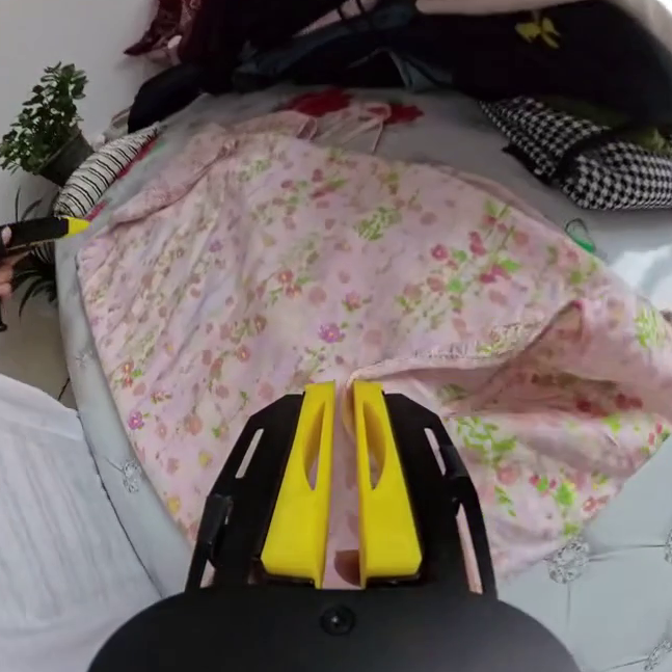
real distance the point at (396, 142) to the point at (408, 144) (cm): 1.6
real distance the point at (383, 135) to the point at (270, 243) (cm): 22.6
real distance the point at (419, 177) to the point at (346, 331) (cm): 17.2
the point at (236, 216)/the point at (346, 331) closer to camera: point at (346, 331)
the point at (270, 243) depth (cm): 26.7
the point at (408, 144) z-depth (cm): 31.9
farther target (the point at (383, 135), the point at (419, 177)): point at (383, 135)
